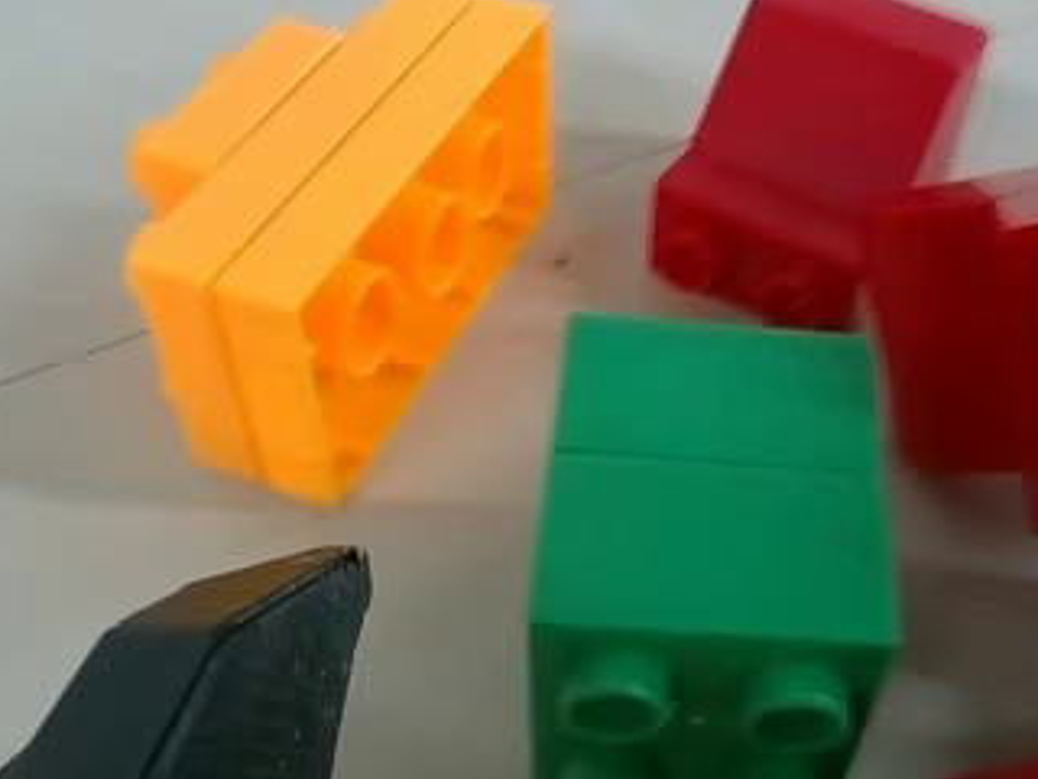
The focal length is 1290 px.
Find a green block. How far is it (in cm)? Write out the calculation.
Position in the image: (715, 598)
Edge pixels: (538, 561), (897, 591)
Apparent size = sqrt((897 - 538)^2 + (591 - 561)^2) = 360 px
Physical size: about 3.1 cm
Distance = focal length * physical size / apparent size = 1290 * 3.1 / 360 = 11.1 cm
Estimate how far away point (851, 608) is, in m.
0.11
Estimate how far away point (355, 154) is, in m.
0.14
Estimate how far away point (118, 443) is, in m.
0.15
